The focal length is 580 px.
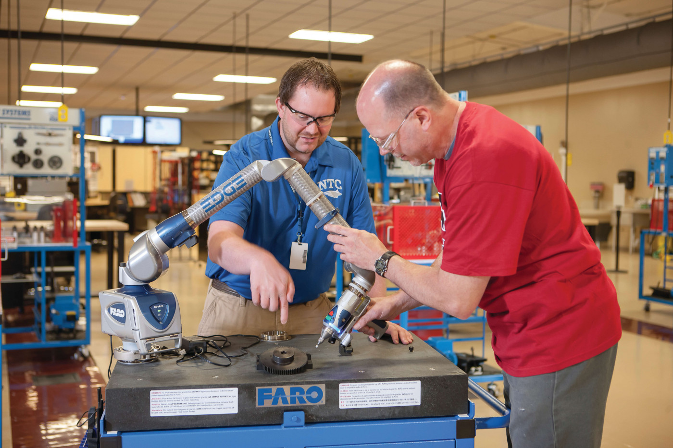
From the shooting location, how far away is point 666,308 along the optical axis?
6988mm

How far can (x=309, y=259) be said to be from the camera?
1841mm

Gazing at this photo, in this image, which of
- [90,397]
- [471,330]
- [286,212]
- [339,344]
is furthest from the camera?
[471,330]

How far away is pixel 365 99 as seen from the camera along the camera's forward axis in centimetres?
131

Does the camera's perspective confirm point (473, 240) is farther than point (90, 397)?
No

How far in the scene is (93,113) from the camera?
61.1 feet

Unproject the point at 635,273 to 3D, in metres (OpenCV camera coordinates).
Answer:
(4.89, 0.82, 9.41)

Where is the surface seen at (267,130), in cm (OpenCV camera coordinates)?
(-23, -31, 189)

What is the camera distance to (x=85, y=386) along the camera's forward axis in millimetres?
4129

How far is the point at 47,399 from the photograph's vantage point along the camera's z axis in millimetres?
3855

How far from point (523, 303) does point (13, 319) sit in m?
6.32

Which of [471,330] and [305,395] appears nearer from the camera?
[305,395]

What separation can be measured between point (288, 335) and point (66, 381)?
3398 mm

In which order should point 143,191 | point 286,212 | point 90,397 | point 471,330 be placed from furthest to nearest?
1. point 143,191
2. point 471,330
3. point 90,397
4. point 286,212

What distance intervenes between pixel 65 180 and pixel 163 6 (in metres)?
2.96

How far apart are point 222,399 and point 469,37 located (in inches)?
372

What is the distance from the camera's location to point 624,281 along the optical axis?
8648 mm

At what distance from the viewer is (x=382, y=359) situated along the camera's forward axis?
1324mm

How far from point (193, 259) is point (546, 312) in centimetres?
998

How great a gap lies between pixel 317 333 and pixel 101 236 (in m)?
7.91

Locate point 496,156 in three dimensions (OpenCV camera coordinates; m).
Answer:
(0.32, -0.14, 1.16)

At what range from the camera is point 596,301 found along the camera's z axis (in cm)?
130

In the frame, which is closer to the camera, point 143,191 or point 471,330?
point 471,330
